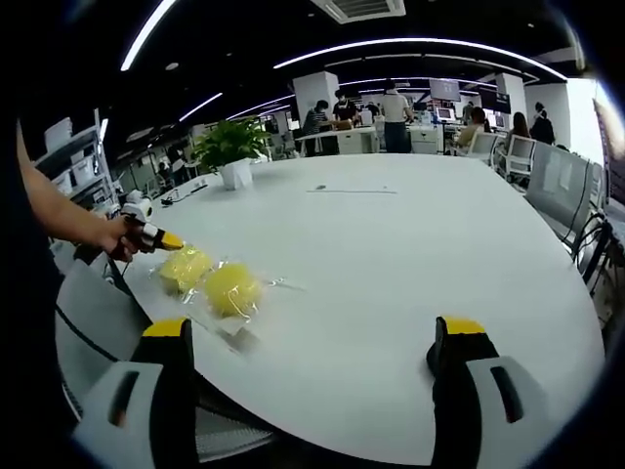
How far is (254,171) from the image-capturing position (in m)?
1.209

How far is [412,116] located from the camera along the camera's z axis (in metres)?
2.245

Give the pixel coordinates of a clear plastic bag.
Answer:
(256,292)

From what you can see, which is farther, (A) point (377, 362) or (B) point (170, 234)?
(B) point (170, 234)

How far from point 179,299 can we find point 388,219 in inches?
17.74

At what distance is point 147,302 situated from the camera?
30.3cm

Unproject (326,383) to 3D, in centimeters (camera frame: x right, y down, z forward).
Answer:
(1.3, 15.3, 16.5)

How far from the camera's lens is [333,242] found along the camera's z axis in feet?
1.256

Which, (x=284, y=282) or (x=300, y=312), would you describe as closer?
(x=300, y=312)

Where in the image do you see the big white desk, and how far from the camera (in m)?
(391, 264), 0.301 m

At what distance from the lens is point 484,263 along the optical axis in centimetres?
24.4

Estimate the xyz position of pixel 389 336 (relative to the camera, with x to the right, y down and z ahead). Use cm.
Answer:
(8.5, 11.9, 19.9)

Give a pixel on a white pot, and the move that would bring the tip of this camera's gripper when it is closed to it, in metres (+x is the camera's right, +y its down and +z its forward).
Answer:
(237,177), offset (-0.356, -0.298, 0.736)

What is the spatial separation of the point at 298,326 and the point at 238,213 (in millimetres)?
471

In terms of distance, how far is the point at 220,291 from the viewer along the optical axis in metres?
0.257

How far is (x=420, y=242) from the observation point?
1.085ft

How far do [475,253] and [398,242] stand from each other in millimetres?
145

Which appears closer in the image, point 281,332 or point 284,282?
point 281,332

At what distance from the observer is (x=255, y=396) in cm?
15.8

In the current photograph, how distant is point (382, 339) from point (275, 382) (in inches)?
4.95
